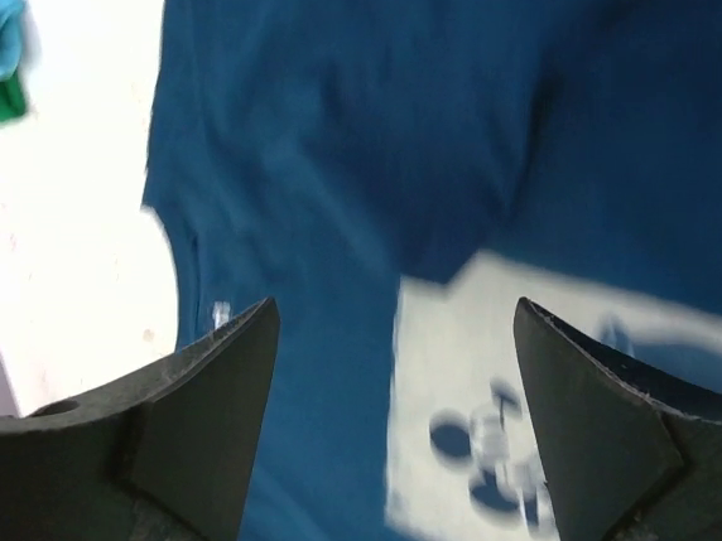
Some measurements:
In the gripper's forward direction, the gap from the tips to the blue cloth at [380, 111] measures 4 inches.
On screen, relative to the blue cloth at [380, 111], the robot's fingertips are lower.
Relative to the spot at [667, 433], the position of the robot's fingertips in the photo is higher.
